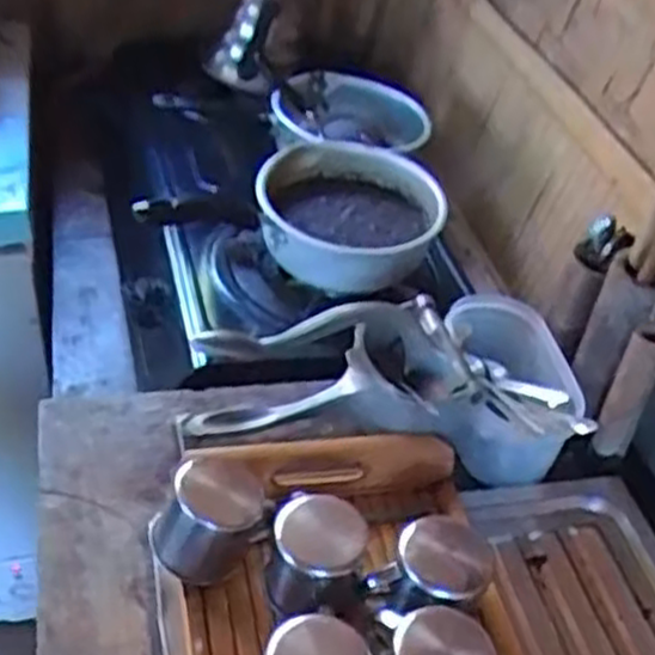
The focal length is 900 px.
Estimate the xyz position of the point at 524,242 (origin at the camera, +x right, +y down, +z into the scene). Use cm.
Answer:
(23.7, -10.3, 108.6)

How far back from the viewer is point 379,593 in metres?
0.62

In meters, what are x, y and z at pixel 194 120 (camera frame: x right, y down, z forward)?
(-0.169, -0.263, 1.139)

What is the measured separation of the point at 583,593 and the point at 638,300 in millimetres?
233

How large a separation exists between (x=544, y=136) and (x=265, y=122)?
13.11 inches

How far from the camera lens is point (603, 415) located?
2.522ft

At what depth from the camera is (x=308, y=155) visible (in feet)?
3.26

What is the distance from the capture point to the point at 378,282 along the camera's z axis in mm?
910

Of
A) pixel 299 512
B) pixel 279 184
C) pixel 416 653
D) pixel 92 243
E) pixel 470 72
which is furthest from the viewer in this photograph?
pixel 470 72

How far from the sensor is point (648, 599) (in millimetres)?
685

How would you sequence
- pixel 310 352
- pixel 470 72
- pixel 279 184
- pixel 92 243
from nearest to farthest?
pixel 310 352 < pixel 279 184 < pixel 92 243 < pixel 470 72

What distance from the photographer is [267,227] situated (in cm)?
91.8

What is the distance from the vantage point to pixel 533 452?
0.73 m

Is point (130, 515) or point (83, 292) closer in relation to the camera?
point (130, 515)

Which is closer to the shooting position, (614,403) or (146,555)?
(146,555)

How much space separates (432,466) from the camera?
71.3 cm

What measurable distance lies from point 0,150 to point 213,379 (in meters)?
0.46

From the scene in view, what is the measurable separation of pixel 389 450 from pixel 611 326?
0.21 meters

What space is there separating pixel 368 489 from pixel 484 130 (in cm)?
64.5

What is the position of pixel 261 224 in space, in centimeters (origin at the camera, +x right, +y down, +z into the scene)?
(-6.8, -10.6, 91.9)

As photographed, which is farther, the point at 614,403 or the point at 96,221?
the point at 96,221

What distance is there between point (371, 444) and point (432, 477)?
5.6 centimetres

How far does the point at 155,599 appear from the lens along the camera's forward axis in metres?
0.64
